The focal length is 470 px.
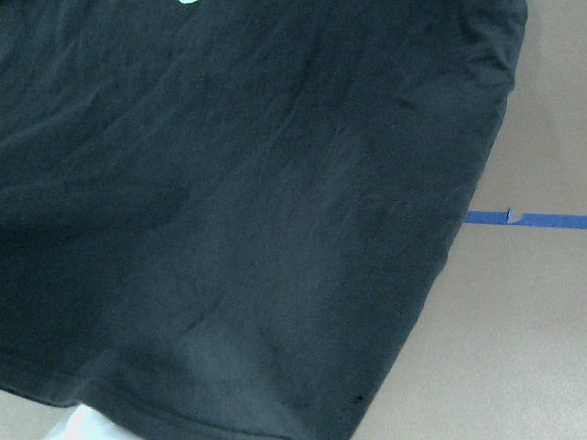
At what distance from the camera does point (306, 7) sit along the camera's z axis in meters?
0.394

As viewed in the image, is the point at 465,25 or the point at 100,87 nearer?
the point at 465,25

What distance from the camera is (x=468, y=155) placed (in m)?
0.352

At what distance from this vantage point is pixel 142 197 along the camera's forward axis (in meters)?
0.406

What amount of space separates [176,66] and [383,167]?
20.6 centimetres

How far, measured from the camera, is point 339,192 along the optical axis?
0.369 meters

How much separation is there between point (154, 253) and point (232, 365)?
11.8cm

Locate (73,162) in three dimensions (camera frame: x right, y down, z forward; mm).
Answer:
(-197, -51, 423)

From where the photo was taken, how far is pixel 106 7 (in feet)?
1.440

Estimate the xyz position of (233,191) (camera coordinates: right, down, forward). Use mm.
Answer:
(-50, -24, 392)

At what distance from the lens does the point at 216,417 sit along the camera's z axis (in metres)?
0.326

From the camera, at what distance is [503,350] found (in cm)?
36.6

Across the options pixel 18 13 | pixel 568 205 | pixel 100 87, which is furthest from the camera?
pixel 18 13

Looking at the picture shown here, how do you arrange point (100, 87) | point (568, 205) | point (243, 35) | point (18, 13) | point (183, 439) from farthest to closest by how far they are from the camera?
point (18, 13) > point (100, 87) > point (243, 35) > point (568, 205) > point (183, 439)

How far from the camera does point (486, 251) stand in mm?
365

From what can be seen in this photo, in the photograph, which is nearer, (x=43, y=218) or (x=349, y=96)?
(x=349, y=96)

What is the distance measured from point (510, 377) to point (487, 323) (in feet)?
0.151

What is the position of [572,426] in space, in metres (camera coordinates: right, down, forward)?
(0.214, 0.159, 0.353)

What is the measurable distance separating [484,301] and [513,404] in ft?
0.277

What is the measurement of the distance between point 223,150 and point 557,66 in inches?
10.52

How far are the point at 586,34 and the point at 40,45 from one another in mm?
477

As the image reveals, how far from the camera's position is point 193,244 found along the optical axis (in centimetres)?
39.1
